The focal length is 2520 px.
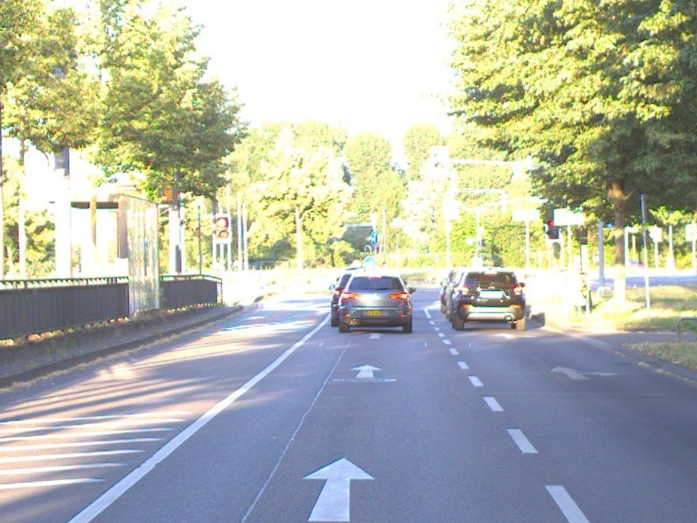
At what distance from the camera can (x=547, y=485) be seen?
726 inches

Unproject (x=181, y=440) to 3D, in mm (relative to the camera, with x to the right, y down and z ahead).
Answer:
(-1543, 1644, 23341)

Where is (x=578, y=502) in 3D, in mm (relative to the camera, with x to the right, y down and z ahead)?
(1573, 1636, 17165)

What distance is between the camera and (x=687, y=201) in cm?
6974

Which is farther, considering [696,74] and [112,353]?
[112,353]

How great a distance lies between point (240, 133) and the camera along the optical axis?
62.5 metres

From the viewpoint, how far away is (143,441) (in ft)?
76.0

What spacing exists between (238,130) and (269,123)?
949 centimetres

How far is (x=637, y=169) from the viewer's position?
6192cm

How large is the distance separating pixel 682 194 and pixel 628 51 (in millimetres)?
30503

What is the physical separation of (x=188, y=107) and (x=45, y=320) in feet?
45.5

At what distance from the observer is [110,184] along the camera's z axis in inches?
2068

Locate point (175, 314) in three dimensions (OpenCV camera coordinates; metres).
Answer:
(-4.00, 1.22, 58.33)

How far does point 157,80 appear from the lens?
169ft

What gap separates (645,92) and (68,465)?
2143cm

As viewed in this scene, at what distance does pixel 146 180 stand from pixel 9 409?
3436 centimetres

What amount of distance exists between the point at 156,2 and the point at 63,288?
13365 millimetres

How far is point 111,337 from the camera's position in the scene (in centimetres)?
4580

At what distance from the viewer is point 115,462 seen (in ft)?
66.8
